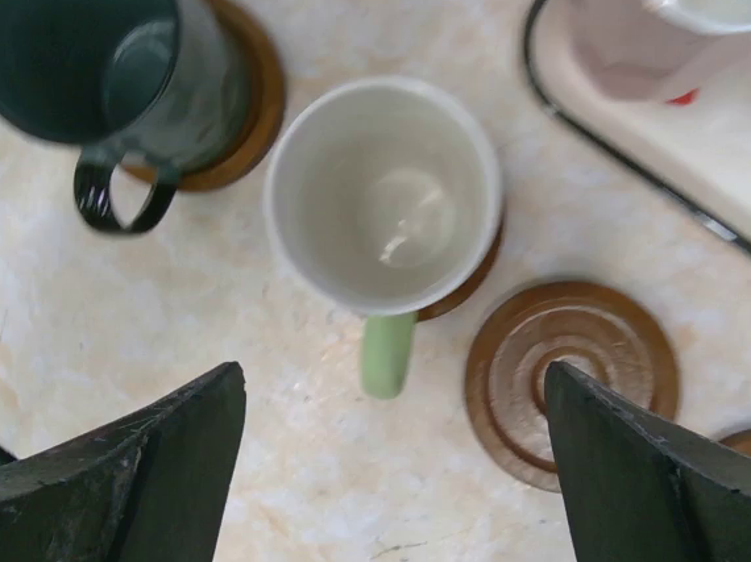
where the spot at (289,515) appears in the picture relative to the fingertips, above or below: below
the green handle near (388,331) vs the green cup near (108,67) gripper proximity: green handle
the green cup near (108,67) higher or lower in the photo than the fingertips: higher
